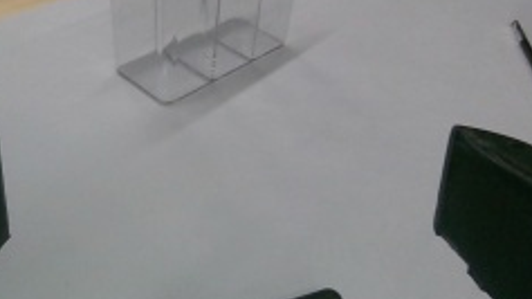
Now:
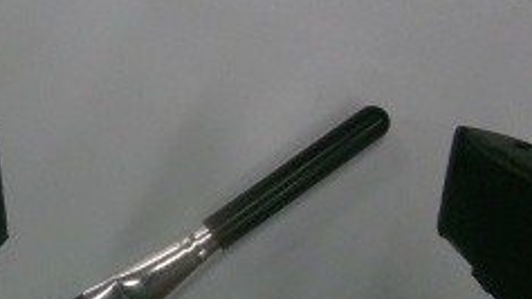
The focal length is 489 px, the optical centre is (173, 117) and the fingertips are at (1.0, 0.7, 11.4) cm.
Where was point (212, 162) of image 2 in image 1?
out of view
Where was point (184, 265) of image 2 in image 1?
out of view
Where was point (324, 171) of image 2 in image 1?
out of view
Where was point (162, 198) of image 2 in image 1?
out of view
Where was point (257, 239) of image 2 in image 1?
out of view
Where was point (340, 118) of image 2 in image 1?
[304, 294]
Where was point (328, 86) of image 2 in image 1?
[299, 269]
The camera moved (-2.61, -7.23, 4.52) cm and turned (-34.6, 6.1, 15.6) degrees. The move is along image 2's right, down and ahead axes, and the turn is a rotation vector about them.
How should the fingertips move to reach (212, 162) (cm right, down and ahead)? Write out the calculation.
In image 1: out of view, so can't triangulate
Estimated depth ≈ 17.6 cm
Right of the camera = (x - centre x) · depth / focal length = (212 - 173) · 17.6 / 489 = 1.4 cm
Down from the camera = (y - centre y) · depth / focal length = (162 - 117) · 17.6 / 489 = 1.6 cm
From the fingertips = (right, down, depth) - fingertips = (1.4, 1.6, 17.6) - (1.0, 0.7, 11.4) = (0.4, 0.9, 6.2) cm
Would the fingertips close on that exact spot? no
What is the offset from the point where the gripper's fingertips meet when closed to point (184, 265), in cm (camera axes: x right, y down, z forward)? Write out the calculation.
In image 1: out of view, so can't triangulate
Estimated depth ≈ 16.5 cm
Right of the camera = (x - centre x) · depth / focal length = (184 - 173) · 16.5 / 489 = 0.4 cm
Down from the camera = (y - centre y) · depth / focal length = (265 - 117) · 16.5 / 489 = 5.0 cm
From the fingertips = (right, down, depth) - fingertips = (0.4, 5.0, 16.5) - (1.0, 0.7, 11.4) = (-0.6, 4.3, 5.1) cm
Would the fingertips close on that exact spot? no
